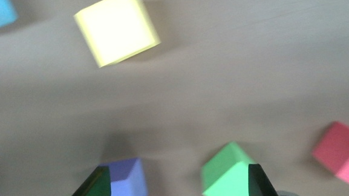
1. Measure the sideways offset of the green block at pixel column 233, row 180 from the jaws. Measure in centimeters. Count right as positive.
+5.7
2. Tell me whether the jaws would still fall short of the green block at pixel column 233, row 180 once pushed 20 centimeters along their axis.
no
